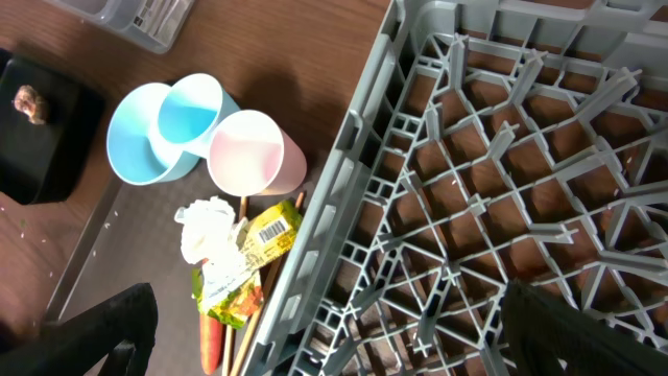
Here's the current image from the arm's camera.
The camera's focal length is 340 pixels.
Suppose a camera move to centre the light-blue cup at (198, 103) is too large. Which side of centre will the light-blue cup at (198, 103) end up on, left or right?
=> Right.
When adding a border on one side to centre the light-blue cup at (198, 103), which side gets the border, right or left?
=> Left.
